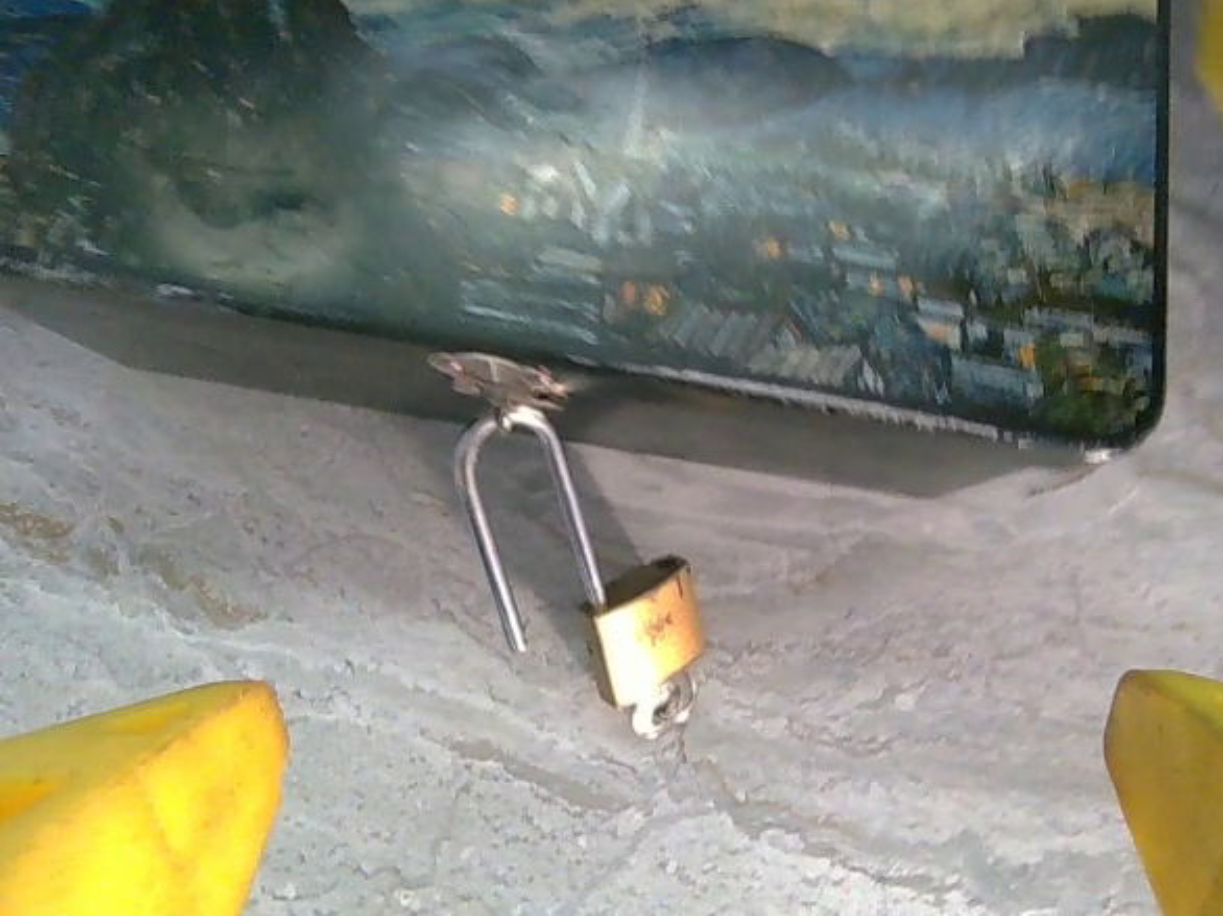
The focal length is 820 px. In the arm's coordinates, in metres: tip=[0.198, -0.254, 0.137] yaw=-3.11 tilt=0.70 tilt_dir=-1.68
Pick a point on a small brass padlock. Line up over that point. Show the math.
Small brass padlock: pixel (645, 631)
Where the gripper would land: (640, 672)
Offset right in the picture ~ 0.001 m
Offset up in the picture ~ 0.009 m
Picture right, in the arm's axes = (cos(yaw), sin(yaw)) = (cos(-3.11), sin(-3.11)) = (-1.000, -0.032)
Picture up, in the arm's axes = (-sin(yaw), cos(yaw)) = (0.032, -1.000)
Move = offset right * picture right + offset up * picture up = 0.001 * (-1.000, -0.032) + 0.009 * (0.032, -1.000) = (-0.001, -0.009) m
Target = tip + move = (0.198, -0.254) + (-0.001, -0.009) = (0.197, -0.263) m
Distance to move = sqrt((-0.001)**2 + (-0.009)**2) = 0.009 m
Lined up already (within 0.02 m)? 0.009 < 0.02, so yes
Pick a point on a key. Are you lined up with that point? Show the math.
Key: pixel (666, 706)
Where the gripper would land: (640, 672)
Offset right in the picture ~ 0.008 m
Offset up in the picture ~ -0.009 m
Picture right, in the arm's axes = (cos(yaw), sin(yaw)) = (cos(-3.11), sin(-3.11)) = (-1.000, -0.032)
Picture up, in the arm's axes = (-sin(yaw), cos(yaw)) = (0.032, -1.000)
Move = offset right * picture right + offset up * picture up = 0.008 * (-1.000, -0.032) + (-0.009) * (0.032, -1.000) = (-0.008, 0.009) m
Target = tip + move = (0.198, -0.254) + (-0.008, 0.009) = (0.190, -0.245) m
Distance to move = sqrt((-0.008)**2 + 0.009**2) = 0.012 m
Lined up (within 0.02 m)? 0.012 < 0.02, so yes
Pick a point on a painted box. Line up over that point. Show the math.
Painted box: pixel (627, 145)
Where the gripper would land: (640, 672)
Offset right in the picture ~ -0.007 m
Offset up in the picture ~ 0.096 m
Picture right, in the arm's axes = (cos(yaw), sin(yaw)) = (cos(-3.11), sin(-3.11)) = (-1.000, -0.032)
Picture up, in the arm's axes = (-sin(yaw), cos(yaw)) = (0.032, -1.000)
Move = offset right * picture right + offset up * picture up = -0.007 * (-1.000, -0.032) + 0.096 * (0.032, -1.000) = (0.010, -0.096) m
Target = tip + move = (0.198, -0.254) + (0.010, -0.096) = (0.208, -0.350) m
Distance to move = sqrt(0.010**2 + (-0.096)**2) = 0.097 m
Lined up already (within 0.02 m)? 0.097 >= 0.02, so no
